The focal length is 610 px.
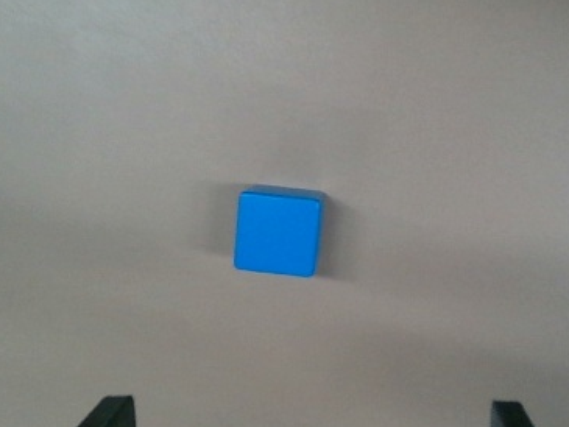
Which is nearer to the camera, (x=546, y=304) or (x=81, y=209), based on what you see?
(x=546, y=304)

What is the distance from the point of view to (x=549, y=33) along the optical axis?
382mm

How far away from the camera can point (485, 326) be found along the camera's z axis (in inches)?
16.34

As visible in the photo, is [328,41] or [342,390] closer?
[328,41]

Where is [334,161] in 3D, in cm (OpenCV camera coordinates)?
(3.5, -3.6, 41.1)

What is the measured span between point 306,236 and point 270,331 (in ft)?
0.31

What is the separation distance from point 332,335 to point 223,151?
0.490ft

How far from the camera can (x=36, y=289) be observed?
448 mm

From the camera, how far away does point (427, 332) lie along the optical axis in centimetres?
42.0

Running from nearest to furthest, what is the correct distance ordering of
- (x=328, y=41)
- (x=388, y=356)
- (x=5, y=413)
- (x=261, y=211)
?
(x=261, y=211) → (x=328, y=41) → (x=388, y=356) → (x=5, y=413)

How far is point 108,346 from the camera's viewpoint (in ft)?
1.47

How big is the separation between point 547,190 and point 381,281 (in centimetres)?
13.1

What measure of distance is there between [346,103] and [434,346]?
181 mm

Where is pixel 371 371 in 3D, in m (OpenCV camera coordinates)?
(0.063, 0.113, 0.429)

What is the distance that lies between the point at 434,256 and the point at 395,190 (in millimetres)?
53

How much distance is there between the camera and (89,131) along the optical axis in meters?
0.43

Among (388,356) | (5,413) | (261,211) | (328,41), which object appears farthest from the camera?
(5,413)

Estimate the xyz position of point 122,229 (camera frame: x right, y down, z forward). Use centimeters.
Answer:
(-11.1, 1.1, 43.4)

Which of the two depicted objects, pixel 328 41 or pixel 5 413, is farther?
pixel 5 413

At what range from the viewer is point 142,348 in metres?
0.45

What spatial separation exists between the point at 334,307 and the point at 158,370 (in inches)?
5.27

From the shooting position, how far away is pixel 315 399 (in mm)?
437

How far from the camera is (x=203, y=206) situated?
1.396ft
